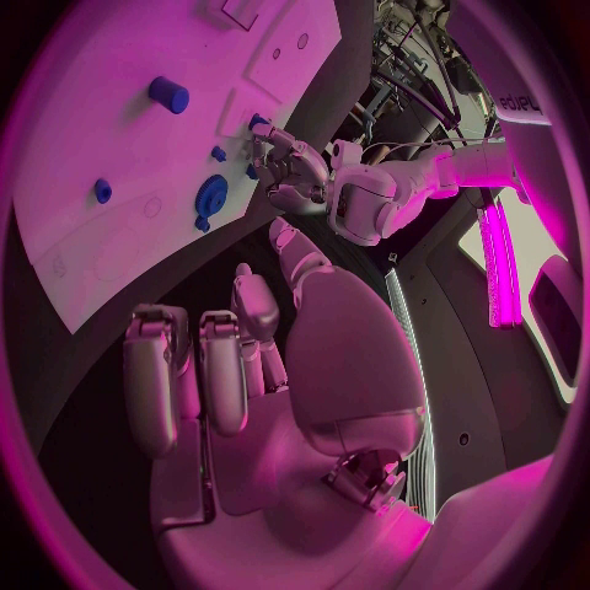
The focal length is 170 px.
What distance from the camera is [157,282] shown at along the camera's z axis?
24.1cm

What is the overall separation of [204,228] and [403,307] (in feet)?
8.58

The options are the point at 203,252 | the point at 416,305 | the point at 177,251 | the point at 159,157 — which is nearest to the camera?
the point at 159,157

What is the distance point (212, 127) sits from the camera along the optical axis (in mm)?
146

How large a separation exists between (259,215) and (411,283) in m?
2.63

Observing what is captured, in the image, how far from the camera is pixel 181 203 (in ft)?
0.61

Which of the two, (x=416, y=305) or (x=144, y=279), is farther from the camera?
(x=416, y=305)

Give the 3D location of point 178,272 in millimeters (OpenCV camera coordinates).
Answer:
(-225, -37, 291)

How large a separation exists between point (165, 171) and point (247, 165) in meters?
0.17

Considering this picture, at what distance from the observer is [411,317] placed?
1.91 meters

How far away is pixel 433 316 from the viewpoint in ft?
5.21

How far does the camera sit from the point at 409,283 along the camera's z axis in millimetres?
2236

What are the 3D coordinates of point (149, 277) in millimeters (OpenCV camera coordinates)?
(-227, -23, 211)

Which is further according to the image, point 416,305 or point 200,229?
point 416,305

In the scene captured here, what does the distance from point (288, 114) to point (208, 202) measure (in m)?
0.20

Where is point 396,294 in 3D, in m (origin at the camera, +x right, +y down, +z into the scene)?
(1.741, -0.006, 2.394)

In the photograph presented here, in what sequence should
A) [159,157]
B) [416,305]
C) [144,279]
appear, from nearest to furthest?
[159,157] → [144,279] → [416,305]

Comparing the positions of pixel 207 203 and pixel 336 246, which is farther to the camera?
pixel 336 246

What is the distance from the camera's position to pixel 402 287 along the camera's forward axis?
7.732ft

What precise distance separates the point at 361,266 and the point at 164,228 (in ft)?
8.50

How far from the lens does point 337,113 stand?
1.369 ft

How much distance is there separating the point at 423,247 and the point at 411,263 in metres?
0.34

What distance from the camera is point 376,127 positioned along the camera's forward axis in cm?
110.4
